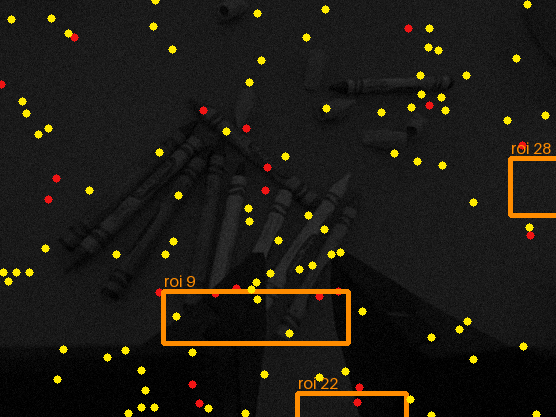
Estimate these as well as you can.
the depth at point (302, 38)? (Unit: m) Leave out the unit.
0.253

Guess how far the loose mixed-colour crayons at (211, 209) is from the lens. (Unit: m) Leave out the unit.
0.185

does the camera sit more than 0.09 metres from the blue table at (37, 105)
Yes.

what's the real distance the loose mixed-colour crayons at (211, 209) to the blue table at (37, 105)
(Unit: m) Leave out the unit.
0.108

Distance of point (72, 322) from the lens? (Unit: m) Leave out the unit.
0.159

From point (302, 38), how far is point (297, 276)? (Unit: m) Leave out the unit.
0.161

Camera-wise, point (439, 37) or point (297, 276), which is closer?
point (297, 276)

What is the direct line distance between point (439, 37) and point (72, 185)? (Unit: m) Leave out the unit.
0.273

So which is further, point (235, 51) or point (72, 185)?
point (235, 51)

